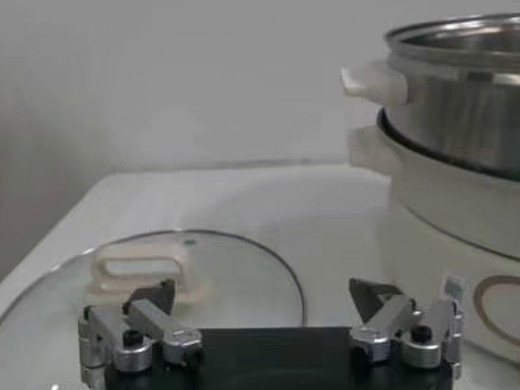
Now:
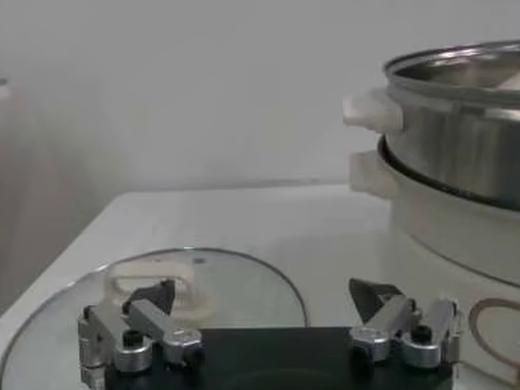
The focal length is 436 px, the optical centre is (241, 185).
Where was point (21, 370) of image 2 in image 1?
[4, 358]
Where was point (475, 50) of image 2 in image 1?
[479, 22]
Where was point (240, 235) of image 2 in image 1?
[231, 216]
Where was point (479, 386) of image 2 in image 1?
[484, 366]
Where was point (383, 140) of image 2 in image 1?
[382, 114]
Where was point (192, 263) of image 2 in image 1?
[184, 245]
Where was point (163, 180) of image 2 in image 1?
[150, 161]
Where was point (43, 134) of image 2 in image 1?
[23, 113]
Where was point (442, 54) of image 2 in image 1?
[445, 26]
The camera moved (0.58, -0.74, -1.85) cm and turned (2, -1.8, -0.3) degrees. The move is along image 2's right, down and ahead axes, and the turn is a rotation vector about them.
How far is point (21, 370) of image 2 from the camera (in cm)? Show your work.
Match in image 1: (4, 358)
Lens distortion: small
Corrected for the turn = (4, 358) rotated by (-2, 1.8, 0.3) degrees = (17, 372)
Shift in x = 17 - 21 = -4 px, too small to triangulate
Depth ≈ 37.3 cm
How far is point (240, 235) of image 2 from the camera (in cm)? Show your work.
Match in image 1: (231, 216)
Lens distortion: small
Corrected for the turn = (231, 216) rotated by (-2, 1.8, 0.3) degrees = (244, 231)
Shift in x = 244 - 240 = 4 px, too small to triangulate
Depth ≈ 57.4 cm
